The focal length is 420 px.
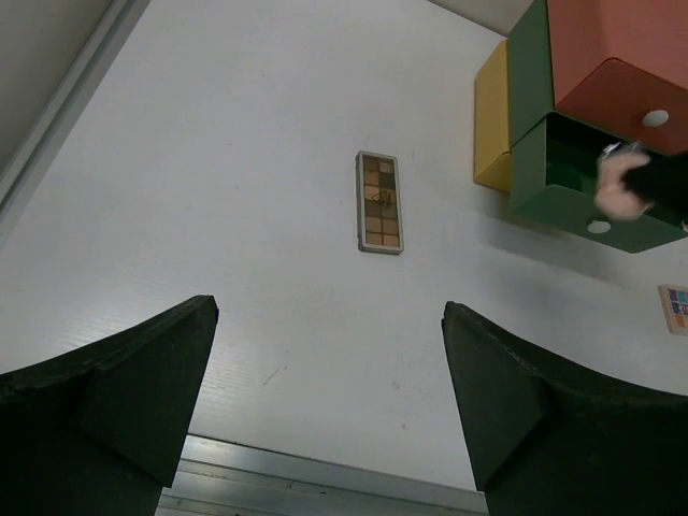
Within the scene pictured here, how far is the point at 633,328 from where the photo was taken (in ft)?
1.843

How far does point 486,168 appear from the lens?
1.769 feet

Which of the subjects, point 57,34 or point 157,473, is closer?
point 157,473

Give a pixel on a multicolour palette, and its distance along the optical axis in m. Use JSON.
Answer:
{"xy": [676, 307], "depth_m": 0.600}

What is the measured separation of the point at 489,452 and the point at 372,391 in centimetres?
33.5

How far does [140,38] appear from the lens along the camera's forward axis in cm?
49.1

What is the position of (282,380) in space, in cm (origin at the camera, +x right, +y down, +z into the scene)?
(-5.9, 11.3, 40.3)

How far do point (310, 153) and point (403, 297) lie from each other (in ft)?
0.665

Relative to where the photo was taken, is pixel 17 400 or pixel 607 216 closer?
pixel 17 400

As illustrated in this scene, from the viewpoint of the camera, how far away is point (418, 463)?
41.3 cm

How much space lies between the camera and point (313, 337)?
0.427m

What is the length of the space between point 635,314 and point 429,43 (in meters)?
0.493

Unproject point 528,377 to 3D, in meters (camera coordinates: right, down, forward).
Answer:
(0.036, 0.022, 0.081)

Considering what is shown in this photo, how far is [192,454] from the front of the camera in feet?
1.184

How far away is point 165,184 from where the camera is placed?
43.6cm

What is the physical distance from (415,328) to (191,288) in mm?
237

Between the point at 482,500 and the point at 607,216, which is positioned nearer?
the point at 482,500

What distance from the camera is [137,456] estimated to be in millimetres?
96
